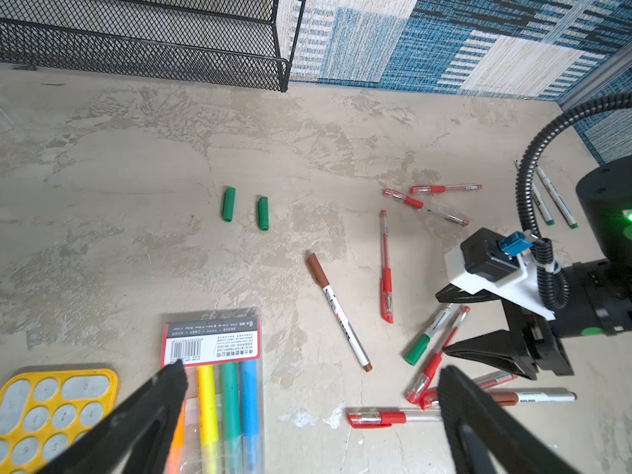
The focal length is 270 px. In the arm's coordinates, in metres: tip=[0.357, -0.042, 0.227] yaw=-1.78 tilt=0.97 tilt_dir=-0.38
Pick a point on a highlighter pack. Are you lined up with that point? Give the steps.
Highlighter pack: at (225, 394)
Spot straight below the gripper: (265, 379)
Offset right in the picture: about -0.037 m
Offset up in the picture: about -0.011 m
Picture right, in the arm's axes = (cos(yaw), sin(yaw)) = (cos(-1.78), sin(-1.78)) = (-0.208, -0.978)
Picture up, in the arm's axes = (-sin(yaw), cos(yaw)) = (0.978, -0.208)
Move = offset right * picture right + offset up * picture up = -0.037 * (-0.208, -0.978) + (-0.011) * (0.978, -0.208) = (-0.003, 0.038) m
Goal = tip + move = (0.357, -0.042) + (-0.003, 0.038) = (0.354, -0.004) m
Distance to move = sqrt((-0.003)^2 + 0.038^2) = 0.038 m
Lined up (within 0.02 m)? 0.038 >= 0.02, so no
